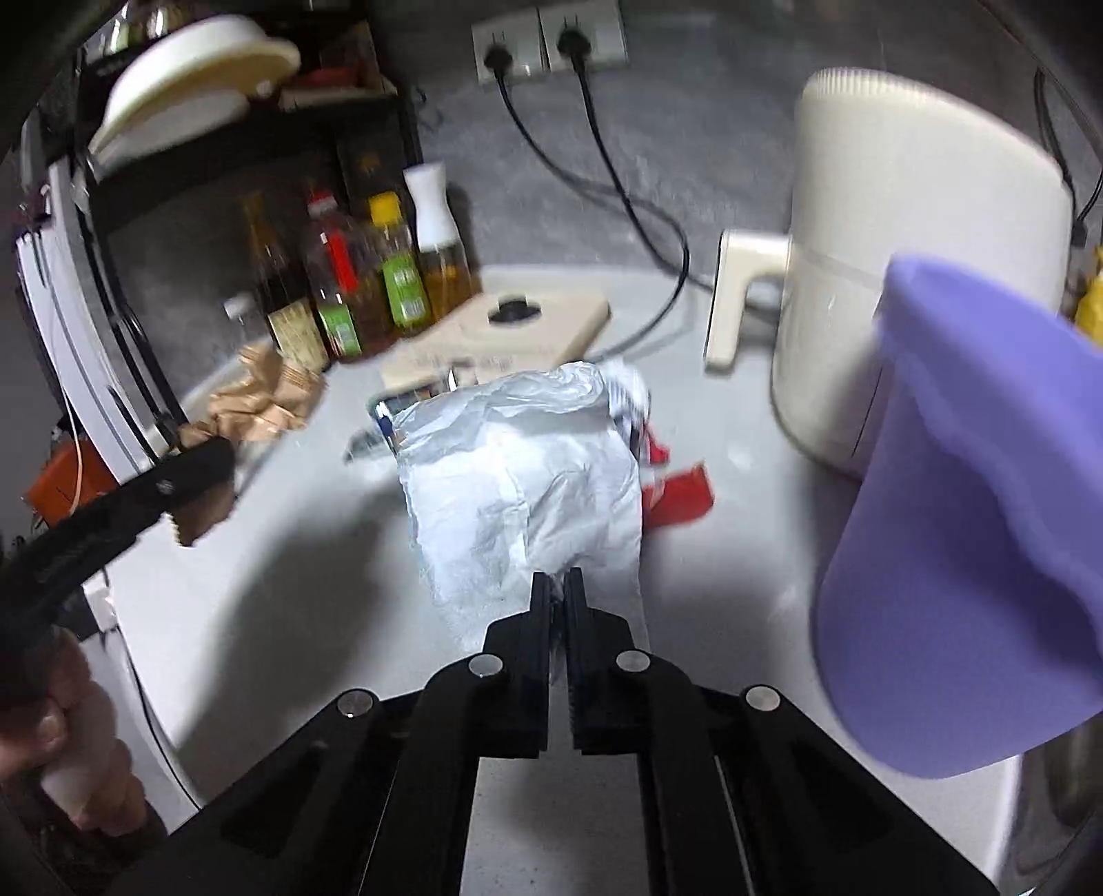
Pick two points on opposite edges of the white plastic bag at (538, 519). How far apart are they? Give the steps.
True size ≈ 7.4 cm
Endpoints: (415, 543), (640, 500)
Size in the image = √((640 − 415)² + (543 − 500)²) = 229 px
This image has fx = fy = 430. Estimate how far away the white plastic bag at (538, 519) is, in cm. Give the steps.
Distance = focal length × true size / size in the image = 430 × 7.4 / 229 = 13.9 cm
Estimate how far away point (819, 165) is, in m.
0.151
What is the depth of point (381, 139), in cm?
40.2
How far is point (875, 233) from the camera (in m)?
0.141
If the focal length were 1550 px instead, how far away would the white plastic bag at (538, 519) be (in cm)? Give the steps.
Distance = focal length × true size / size in the image = 1550 × 7.4 / 229 = 50.1 cm
